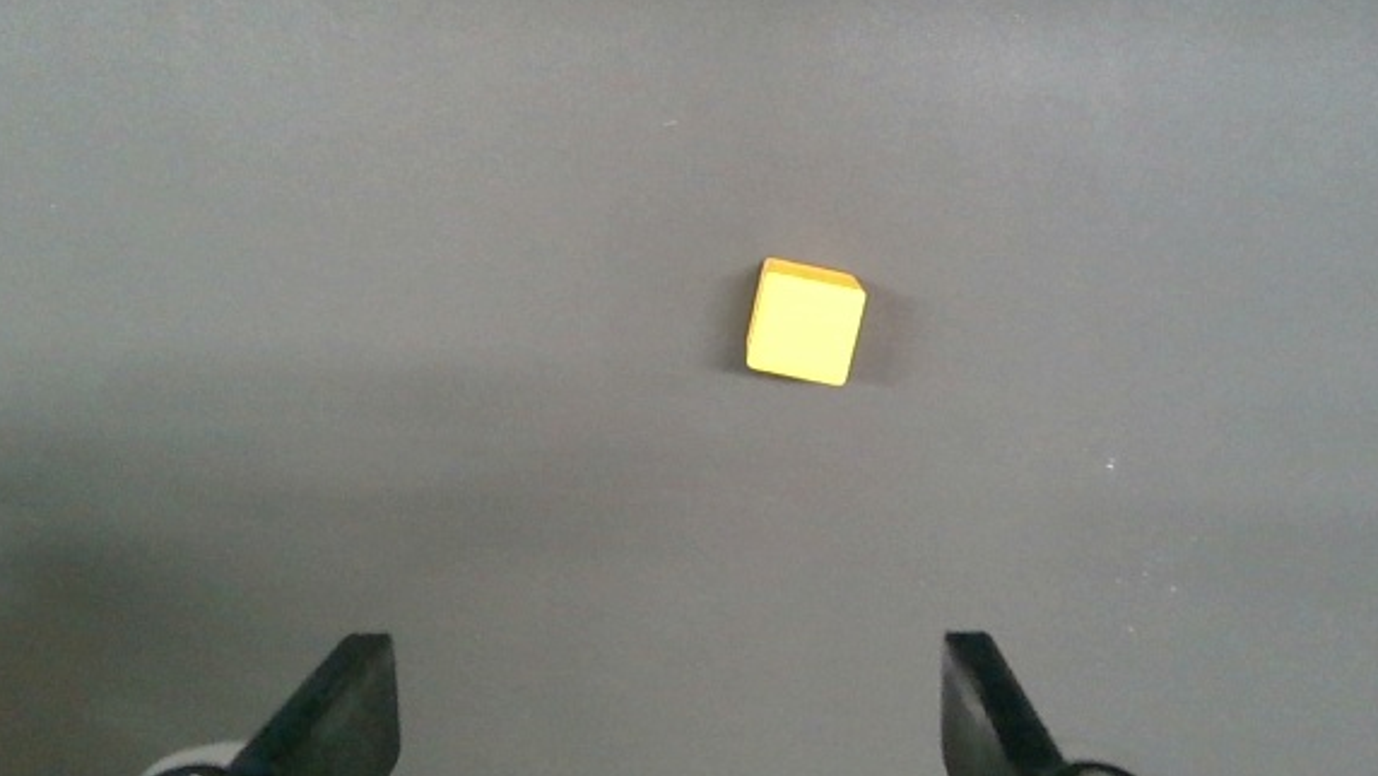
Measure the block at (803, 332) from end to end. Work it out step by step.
Physical size ≈ 5.5 cm
Edge pixels: (794, 378), (816, 269)
Size in the image = sqrt((816 - 794)^2 + (378 - 269)^2) = 111 px
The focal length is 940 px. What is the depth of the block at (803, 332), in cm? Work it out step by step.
Distance = focal length * physical size / size in the image = 940 * 5.5 / 111 = 46.6 cm
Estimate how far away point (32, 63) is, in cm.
49.4
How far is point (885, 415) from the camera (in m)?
0.523
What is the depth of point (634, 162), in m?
0.497
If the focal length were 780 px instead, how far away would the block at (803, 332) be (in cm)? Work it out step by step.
Distance = focal length * physical size / size in the image = 780 * 5.5 / 111 = 38.6 cm
